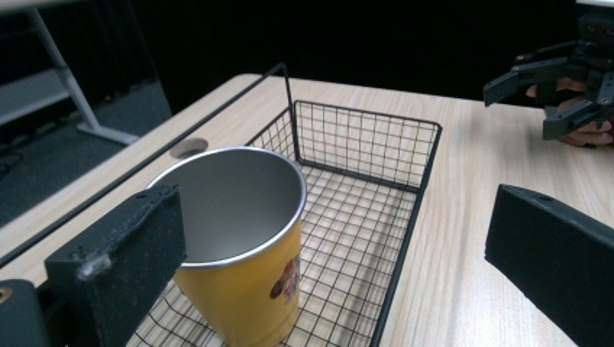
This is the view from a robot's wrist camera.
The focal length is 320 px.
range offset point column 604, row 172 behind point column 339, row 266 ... 6.9 centimeters.
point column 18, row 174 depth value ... 155.4 centimeters.
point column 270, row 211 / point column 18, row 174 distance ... 195.4 centimeters.
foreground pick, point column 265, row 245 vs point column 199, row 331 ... Point column 265, row 245.
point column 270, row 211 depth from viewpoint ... 20.7 centimeters.
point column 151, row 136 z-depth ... 44.4 centimeters.
